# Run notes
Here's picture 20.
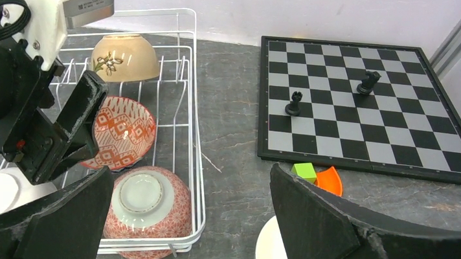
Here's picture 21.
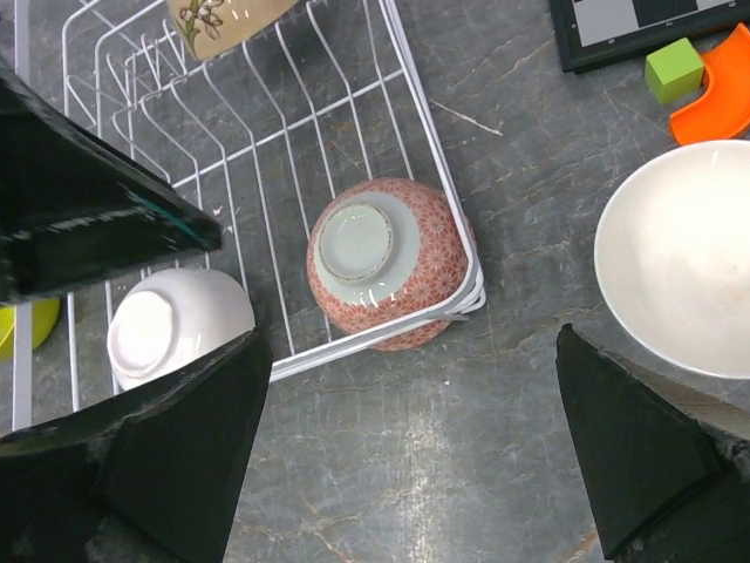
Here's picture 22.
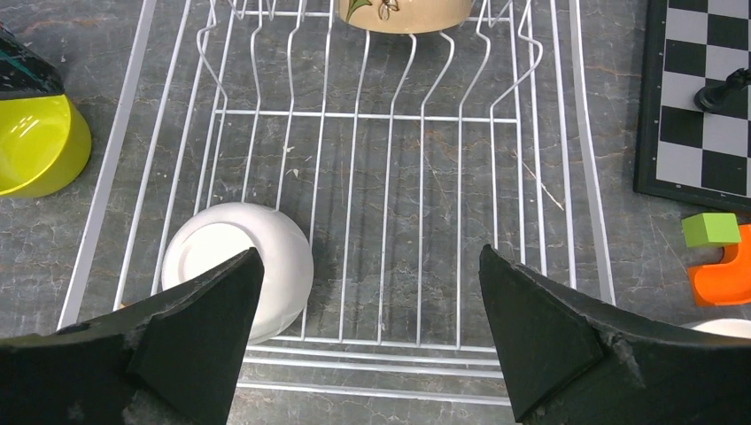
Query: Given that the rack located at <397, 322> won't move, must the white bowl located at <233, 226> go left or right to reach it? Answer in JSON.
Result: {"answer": "right"}
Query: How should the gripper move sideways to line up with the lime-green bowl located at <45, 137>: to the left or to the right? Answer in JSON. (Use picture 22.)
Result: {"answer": "left"}
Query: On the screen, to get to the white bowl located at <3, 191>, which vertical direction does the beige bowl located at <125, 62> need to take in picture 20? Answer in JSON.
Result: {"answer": "down"}
